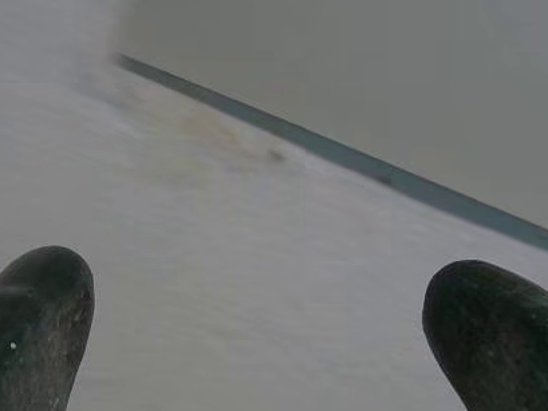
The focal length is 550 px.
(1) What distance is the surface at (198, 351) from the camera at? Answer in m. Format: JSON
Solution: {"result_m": 0.324}
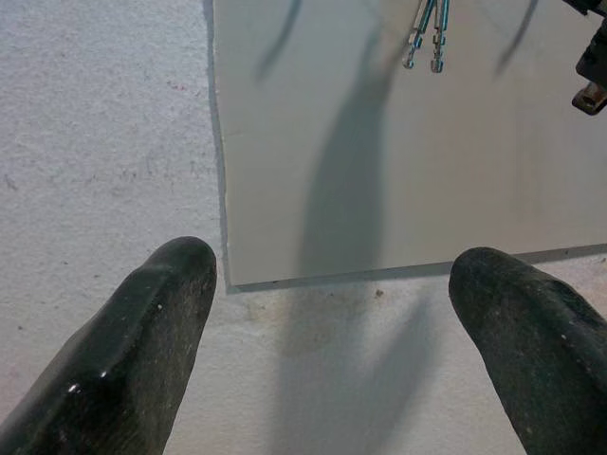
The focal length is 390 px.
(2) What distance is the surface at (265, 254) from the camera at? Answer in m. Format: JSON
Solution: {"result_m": 0.215}
